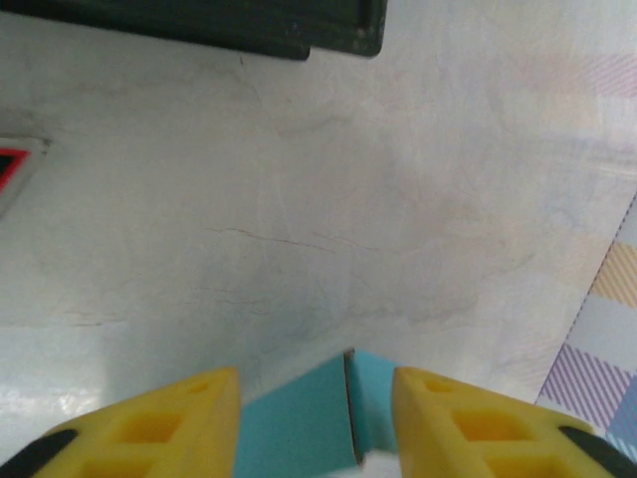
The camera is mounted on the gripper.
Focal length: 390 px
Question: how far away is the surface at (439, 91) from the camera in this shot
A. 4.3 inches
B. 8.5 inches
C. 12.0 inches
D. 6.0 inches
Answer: B

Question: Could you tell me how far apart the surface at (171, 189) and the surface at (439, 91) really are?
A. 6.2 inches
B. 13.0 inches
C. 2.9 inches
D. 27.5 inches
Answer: A

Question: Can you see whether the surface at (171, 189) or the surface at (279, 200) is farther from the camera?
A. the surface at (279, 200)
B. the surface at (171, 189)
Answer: A

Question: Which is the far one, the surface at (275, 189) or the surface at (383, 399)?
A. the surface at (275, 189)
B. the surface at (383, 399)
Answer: A

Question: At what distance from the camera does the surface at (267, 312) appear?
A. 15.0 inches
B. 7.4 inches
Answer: B

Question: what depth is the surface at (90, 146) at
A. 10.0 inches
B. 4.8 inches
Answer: B

